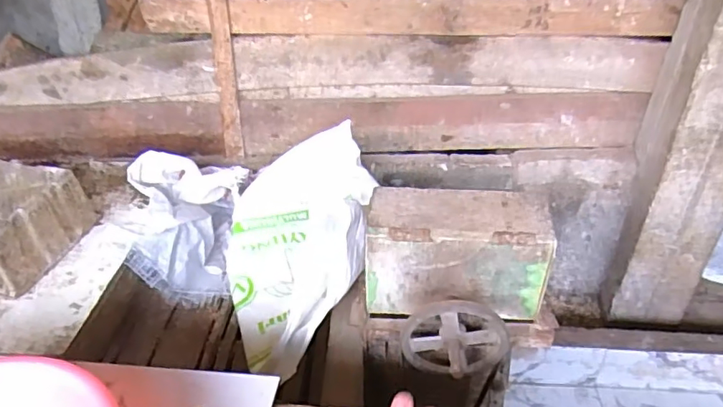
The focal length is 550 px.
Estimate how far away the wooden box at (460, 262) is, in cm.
112.6
